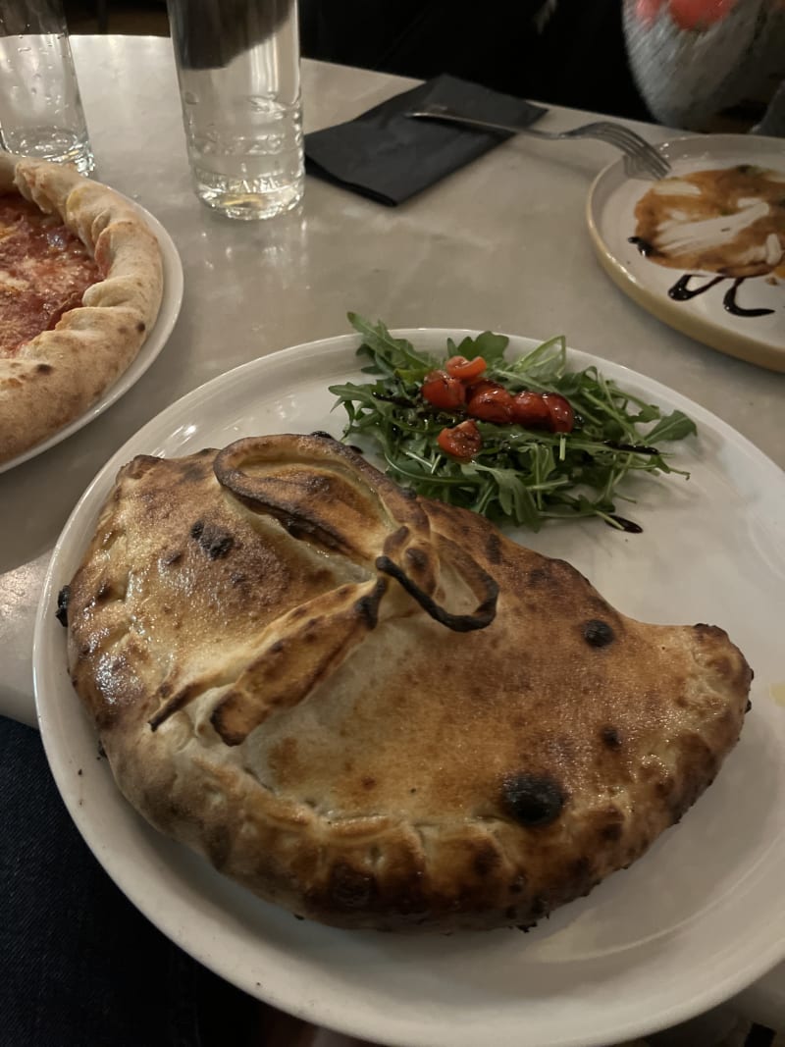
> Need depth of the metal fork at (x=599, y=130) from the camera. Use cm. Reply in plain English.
The depth of the metal fork at (x=599, y=130) is 74.0 centimeters.
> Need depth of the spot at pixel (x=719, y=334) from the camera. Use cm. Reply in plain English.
The depth of the spot at pixel (x=719, y=334) is 59.3 centimeters.
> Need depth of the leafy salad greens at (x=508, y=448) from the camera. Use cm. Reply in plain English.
The depth of the leafy salad greens at (x=508, y=448) is 52.2 centimeters.
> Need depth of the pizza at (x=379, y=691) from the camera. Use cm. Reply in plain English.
The depth of the pizza at (x=379, y=691) is 39.7 centimeters.
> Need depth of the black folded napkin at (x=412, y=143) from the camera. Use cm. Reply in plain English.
The depth of the black folded napkin at (x=412, y=143) is 75.4 centimeters.
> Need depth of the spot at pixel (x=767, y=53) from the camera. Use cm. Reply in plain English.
The depth of the spot at pixel (x=767, y=53) is 73.1 centimeters.
